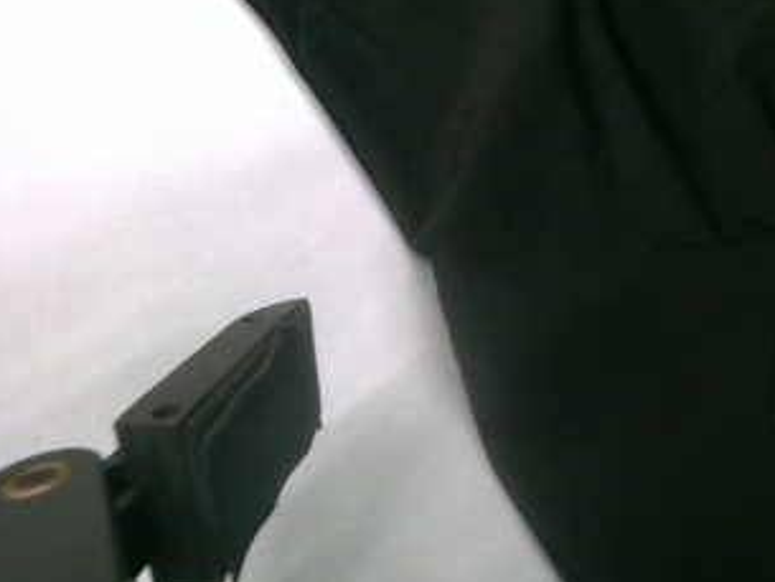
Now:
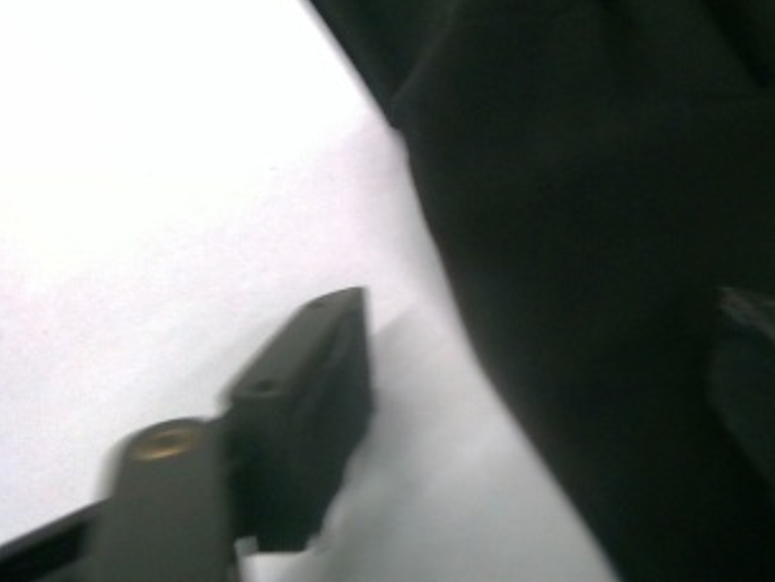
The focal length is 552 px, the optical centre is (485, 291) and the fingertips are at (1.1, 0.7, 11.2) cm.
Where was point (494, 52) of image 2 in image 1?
[501, 191]
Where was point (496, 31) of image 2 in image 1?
[503, 174]
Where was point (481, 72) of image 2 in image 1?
[491, 209]
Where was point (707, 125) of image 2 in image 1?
[670, 264]
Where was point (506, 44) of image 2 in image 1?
[511, 185]
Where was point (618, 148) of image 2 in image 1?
[602, 282]
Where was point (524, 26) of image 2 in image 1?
[525, 170]
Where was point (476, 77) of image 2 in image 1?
[487, 213]
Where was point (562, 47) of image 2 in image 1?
[555, 188]
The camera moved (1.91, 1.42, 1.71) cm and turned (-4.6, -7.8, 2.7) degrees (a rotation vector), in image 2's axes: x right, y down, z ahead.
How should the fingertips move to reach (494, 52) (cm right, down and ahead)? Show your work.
Same point in image 1: (501, 191)
Lens distortion: small
With the camera's turn undone = (501, 191) rotated by (4.6, 7.8, -2.7) degrees = (572, 140)
Disparity in y = 140 - 52 = 88 px
Pixels from centre = 140 - 291 = -151 px
Depth = (focal length · move down - pixels from centre · move ahead) / disparity = (552 · 1.42 - (-151) · 1.71) / 88 = (783.84 - (-258.21)) / 88 = 1042.05 / 88 = 11.8 cm
Right of the camera = (x - centre x) · depth / focal length = (494 - 485) · 11.8 / 552 = 0.2 cm
Down from the camera = (y - centre y) · depth / focal length = (52 - 291) · 11.8 / 552 = -5.1 cm
From the fingertips = (right, down, depth) - fingertips = (0.2, -5.1, 11.8) - (1.1, 0.7, 11.2) = (-0.9, -5.8, 0.6) cm
Is that point where the fingertips would close? no
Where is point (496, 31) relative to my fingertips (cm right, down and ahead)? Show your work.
Same point in image 1: (503, 174)
Lens distortion: small
With the camera's turn undone = (503, 174) rotated by (4.6, 7.8, -2.7) degrees = (573, 122)
Disparity in y = 122 - 31 = 91 px
Pixels from centre = 122 - 291 = -169 px
Depth = (focal length · move down - pixels from centre · move ahead) / disparity = (552 · 1.42 - (-169) · 1.71) / 91 = (783.84 - (-288.99)) / 91 = 1072.83 / 91 = 11.8 cm
Right of the camera = (x - centre x) · depth / focal length = (496 - 485) · 11.8 / 552 = 0.2 cm
Down from the camera = (y - centre y) · depth / focal length = (31 - 291) · 11.8 / 552 = -5.6 cm
From the fingertips = (right, down, depth) - fingertips = (0.2, -5.6, 11.8) - (1.1, 0.7, 11.2) = (-0.9, -6.3, 0.6) cm
Is that point where the fingertips would close? no
